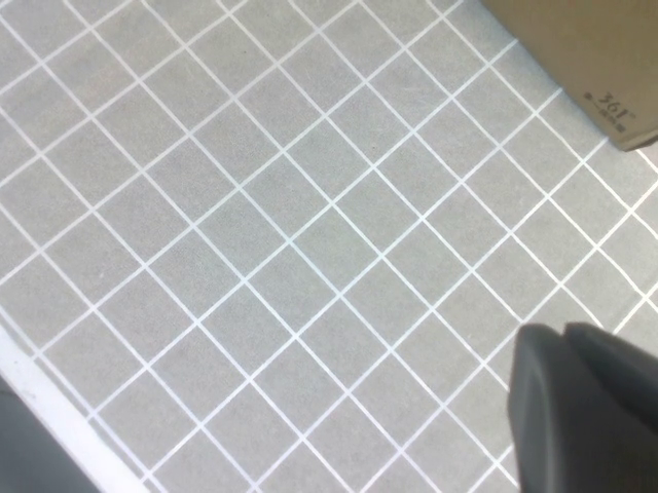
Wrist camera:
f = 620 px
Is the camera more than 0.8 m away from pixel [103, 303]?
no
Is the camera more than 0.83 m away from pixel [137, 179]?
no
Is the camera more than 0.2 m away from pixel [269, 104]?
yes
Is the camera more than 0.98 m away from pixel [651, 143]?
no
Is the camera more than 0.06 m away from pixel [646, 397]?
yes
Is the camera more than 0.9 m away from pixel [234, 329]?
no
